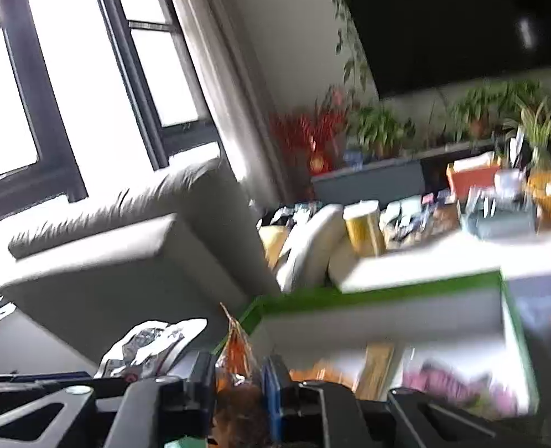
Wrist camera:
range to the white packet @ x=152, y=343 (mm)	213
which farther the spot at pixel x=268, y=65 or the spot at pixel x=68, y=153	spot at pixel x=268, y=65
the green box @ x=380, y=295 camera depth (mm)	416
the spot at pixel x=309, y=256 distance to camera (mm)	930
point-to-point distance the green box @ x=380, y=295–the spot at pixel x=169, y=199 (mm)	394
